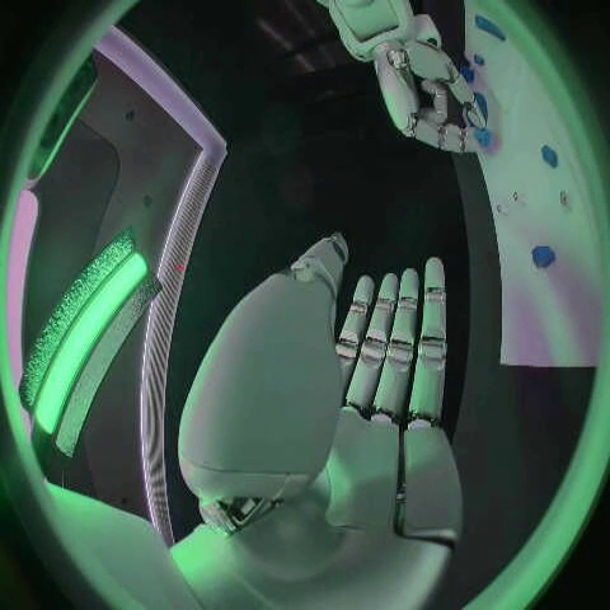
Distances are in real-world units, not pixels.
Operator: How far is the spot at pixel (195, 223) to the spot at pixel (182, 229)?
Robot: 12.0 centimetres
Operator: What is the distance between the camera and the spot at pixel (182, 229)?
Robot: 118.4 centimetres
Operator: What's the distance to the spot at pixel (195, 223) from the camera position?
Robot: 124.4 centimetres
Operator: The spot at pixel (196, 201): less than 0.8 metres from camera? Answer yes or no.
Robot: no
